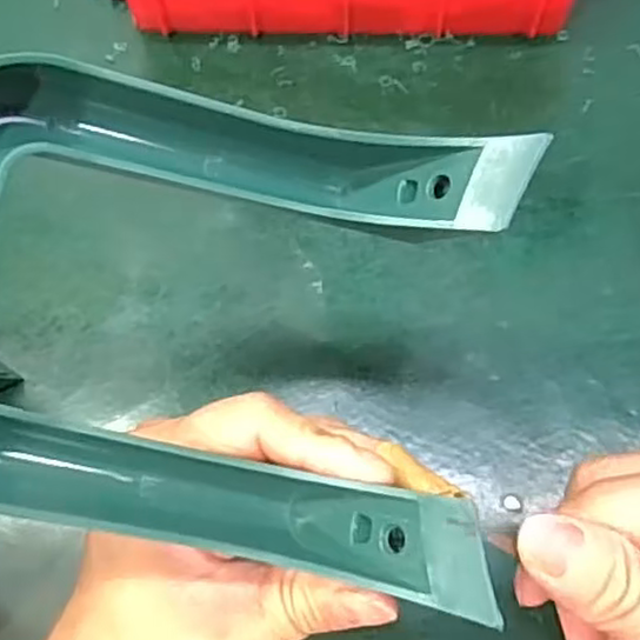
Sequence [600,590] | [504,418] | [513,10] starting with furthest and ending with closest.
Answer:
[513,10]
[504,418]
[600,590]

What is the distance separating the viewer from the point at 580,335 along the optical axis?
34.6cm

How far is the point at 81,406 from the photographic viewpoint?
1.122ft

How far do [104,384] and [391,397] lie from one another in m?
0.124

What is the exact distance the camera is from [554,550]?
209 mm

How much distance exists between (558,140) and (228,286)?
170 millimetres

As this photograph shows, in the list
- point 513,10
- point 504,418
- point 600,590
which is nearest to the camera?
point 600,590

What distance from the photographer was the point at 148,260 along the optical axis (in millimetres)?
367

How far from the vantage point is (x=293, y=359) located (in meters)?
0.347

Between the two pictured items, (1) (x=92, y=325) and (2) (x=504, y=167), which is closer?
(2) (x=504, y=167)

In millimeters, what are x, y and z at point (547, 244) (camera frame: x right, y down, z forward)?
(102, -35, 357)

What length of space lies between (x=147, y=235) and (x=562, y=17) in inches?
9.06

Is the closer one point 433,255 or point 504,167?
point 504,167

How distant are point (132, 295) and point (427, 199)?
17.5 cm

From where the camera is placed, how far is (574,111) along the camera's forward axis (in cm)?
38.0

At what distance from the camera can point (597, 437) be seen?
33.1 centimetres

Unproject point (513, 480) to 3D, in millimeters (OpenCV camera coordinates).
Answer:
(77, 64, 326)

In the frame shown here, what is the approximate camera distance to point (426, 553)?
0.208 meters

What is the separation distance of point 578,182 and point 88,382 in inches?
9.39

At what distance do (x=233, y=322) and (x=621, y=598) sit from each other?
0.651ft

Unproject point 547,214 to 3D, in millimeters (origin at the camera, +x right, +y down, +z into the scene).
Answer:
(103, -48, 361)

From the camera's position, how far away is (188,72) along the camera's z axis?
39.7 centimetres
